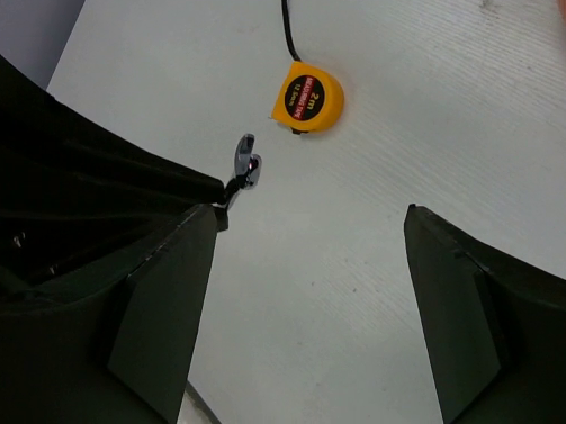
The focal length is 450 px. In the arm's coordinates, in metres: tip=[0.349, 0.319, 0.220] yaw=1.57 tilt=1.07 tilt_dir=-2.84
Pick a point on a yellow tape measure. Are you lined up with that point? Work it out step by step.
Yellow tape measure: pixel (310, 102)
Spot straight below the gripper: (447, 213)
Gap right in the picture: about -0.106 m
Gap up in the picture: about 0.094 m
Picture right, in the arm's axes = (cos(yaw), sin(yaw)) = (cos(1.57), sin(1.57)) = (0.001, 1.000)
Picture up, in the arm's axes = (-sin(yaw), cos(yaw)) = (-1.000, 0.001)
Move = gap right * picture right + gap up * picture up = -0.106 * (0.001, 1.000) + 0.094 * (-1.000, 0.001) = (-0.094, -0.106) m
Goal = tip + move = (0.349, 0.319) + (-0.094, -0.106) = (0.255, 0.213) m
Length of the move = sqrt((-0.094)^2 + (-0.106)^2) = 0.142 m
Lined up (within 0.02 m)? 0.142 >= 0.02, so no
